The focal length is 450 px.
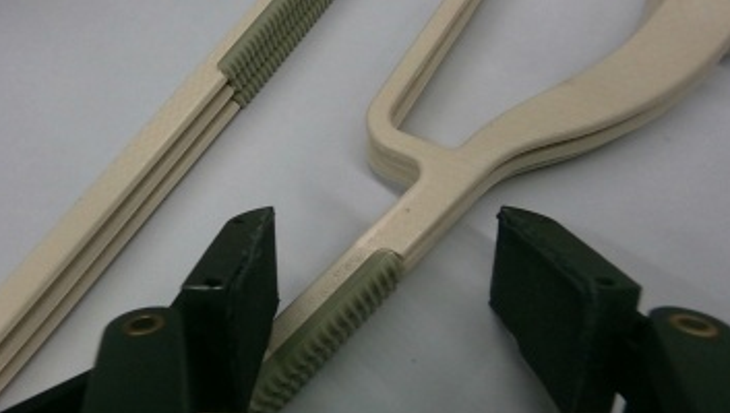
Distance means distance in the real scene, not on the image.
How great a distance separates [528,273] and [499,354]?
1.20 inches

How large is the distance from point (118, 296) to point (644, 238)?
0.136m

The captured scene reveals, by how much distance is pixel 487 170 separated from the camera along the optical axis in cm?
11.3

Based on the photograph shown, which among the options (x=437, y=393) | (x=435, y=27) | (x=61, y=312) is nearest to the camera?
(x=437, y=393)

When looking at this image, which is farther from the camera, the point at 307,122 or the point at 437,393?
the point at 307,122

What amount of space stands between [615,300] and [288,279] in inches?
3.01

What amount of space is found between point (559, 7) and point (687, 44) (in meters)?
0.039

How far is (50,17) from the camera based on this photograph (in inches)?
7.23

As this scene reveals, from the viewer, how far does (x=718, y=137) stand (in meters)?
0.116

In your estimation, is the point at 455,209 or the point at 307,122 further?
the point at 307,122

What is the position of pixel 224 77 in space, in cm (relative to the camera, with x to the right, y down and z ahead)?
(-4.5, -4.1, 14.1)

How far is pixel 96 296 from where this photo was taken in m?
0.123

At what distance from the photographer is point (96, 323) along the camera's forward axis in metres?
0.120

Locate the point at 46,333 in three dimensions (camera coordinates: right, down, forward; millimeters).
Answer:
(-88, 35, 119)

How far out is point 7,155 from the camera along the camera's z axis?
0.153 metres

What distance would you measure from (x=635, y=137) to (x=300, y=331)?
0.322 feet

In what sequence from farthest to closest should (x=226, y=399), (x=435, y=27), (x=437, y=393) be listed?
(x=435, y=27)
(x=437, y=393)
(x=226, y=399)

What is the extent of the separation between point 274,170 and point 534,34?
89mm

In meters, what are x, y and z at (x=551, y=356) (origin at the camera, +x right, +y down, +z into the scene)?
(0.031, 0.025, 0.075)

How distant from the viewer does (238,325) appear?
6.8 cm

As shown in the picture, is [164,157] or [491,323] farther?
[164,157]

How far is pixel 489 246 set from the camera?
0.113 m

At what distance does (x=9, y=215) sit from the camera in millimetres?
141
